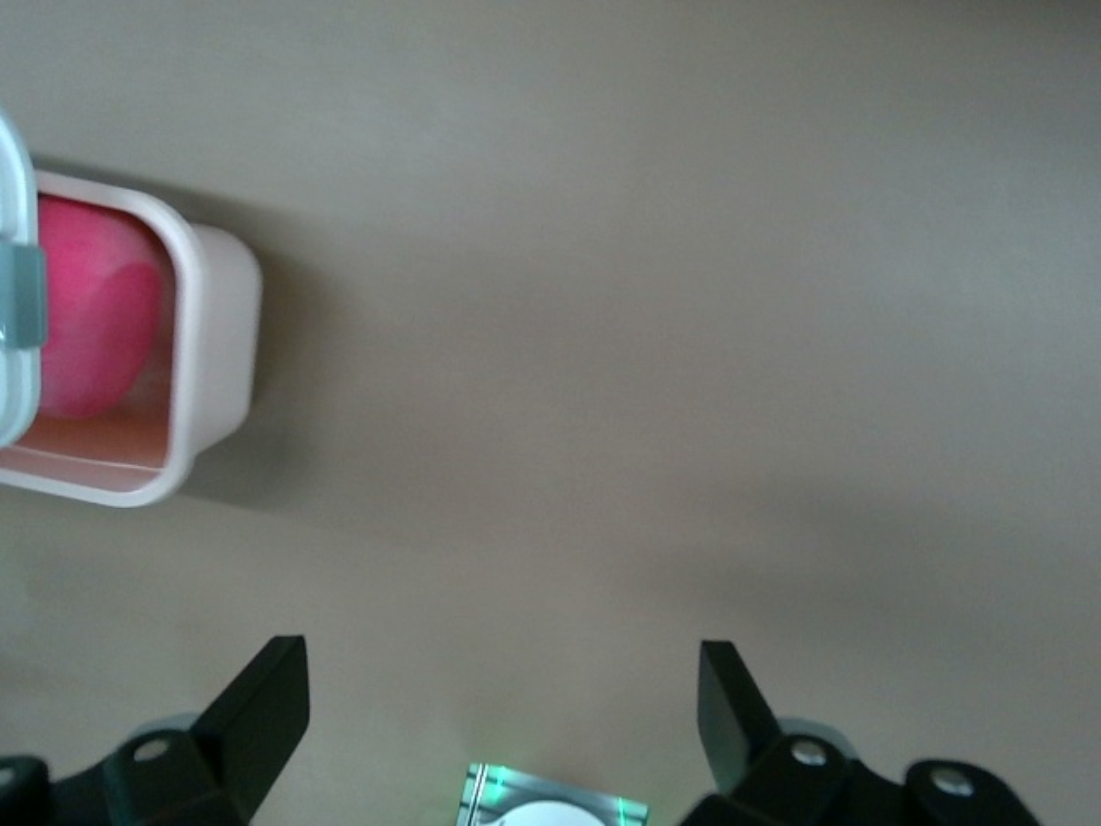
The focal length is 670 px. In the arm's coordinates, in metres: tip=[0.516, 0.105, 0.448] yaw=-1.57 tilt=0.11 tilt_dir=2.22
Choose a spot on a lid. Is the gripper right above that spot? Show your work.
Lid: pixel (21, 257)
Spot straight below the gripper: (582, 390)
Error right in the picture ≈ -0.328 m
Error up in the picture ≈ 0.113 m
Picture right, in the arm's axes = (cos(yaw), sin(yaw)) = (cos(-1.57), sin(-1.57)) = (0.001, -1.000)
Picture up, in the arm's axes = (-sin(yaw), cos(yaw)) = (1.000, 0.001)
Move = error right × picture right + error up × picture up = -0.328 × (0.001, -1.000) + 0.113 × (1.000, 0.001) = (0.113, 0.328) m
Goal = tip + move = (0.516, 0.105) + (0.113, 0.328) = (0.629, 0.433) m
Distance to move = √(0.113² + 0.328²) = 0.347 m
Lined up (within 0.02 m)? 0.347 ≥ 0.02, so no
